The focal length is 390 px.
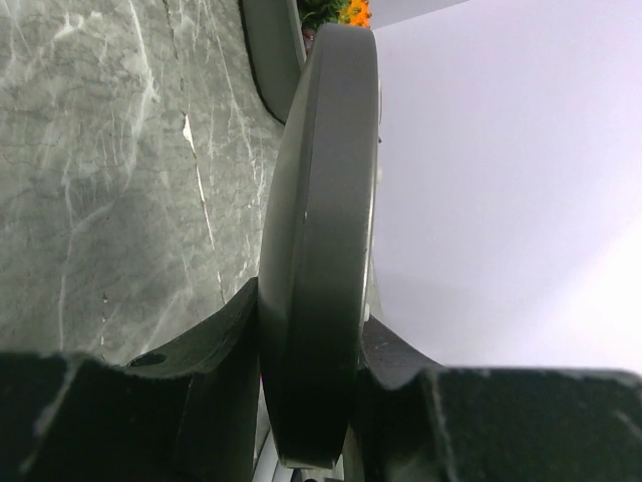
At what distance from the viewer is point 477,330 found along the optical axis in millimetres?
862

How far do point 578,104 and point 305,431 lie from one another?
0.898 m

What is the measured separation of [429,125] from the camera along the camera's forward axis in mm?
835

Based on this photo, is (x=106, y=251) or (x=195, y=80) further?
(x=195, y=80)

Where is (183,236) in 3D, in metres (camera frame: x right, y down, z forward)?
(-0.090, -0.005, 0.257)

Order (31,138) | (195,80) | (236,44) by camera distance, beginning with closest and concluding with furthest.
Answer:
(31,138), (195,80), (236,44)

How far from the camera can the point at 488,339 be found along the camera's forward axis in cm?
85.8

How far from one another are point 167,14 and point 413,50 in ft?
2.232

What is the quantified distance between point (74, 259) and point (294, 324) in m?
0.155

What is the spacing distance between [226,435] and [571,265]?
0.890 metres

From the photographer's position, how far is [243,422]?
0.092 meters

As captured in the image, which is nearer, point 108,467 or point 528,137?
point 108,467

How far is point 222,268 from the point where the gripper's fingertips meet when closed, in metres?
0.161

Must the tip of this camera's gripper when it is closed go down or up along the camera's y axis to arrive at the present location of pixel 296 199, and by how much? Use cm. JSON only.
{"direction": "up", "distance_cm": 2.6}

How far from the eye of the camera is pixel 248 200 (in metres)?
0.350

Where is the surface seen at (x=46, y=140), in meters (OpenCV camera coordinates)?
(-0.123, -0.047, 0.175)

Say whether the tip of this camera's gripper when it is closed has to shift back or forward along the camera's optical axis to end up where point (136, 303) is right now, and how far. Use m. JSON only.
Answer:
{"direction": "forward", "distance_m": 0.062}

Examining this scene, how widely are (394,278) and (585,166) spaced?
441 mm

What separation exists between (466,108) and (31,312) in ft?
2.744

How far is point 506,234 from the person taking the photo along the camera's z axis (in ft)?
2.687

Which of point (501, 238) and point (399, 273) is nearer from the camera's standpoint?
point (501, 238)

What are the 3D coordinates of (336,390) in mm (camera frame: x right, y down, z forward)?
(3, 27, 73)

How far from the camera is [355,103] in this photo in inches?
3.14

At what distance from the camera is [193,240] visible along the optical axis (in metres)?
0.267

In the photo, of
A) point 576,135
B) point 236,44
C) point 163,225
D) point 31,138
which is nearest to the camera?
point 31,138

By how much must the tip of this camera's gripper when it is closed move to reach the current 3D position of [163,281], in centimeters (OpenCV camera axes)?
(-8.7, 0.5, 8.3)

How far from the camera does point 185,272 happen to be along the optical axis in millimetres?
254
